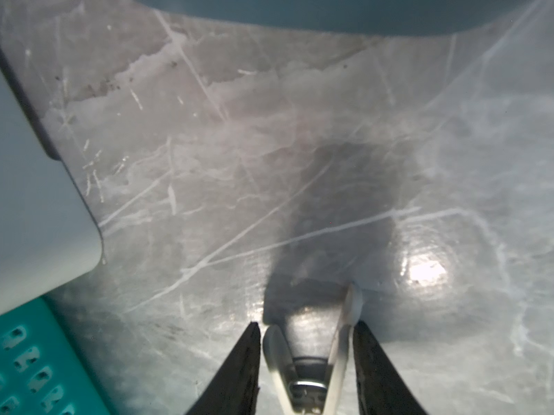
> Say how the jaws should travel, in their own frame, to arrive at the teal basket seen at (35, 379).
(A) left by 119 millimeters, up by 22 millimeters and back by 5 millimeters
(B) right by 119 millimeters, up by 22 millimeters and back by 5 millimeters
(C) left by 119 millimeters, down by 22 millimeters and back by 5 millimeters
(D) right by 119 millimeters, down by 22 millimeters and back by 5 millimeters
(C)
